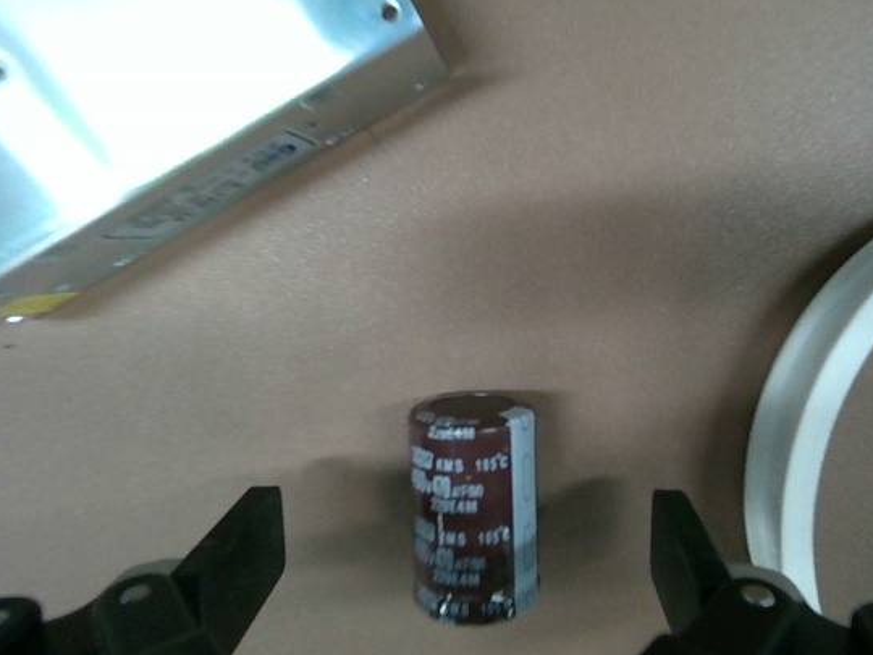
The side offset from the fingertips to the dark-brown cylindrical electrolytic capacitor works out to 0.3 cm right.
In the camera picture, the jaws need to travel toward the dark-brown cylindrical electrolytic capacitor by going up.
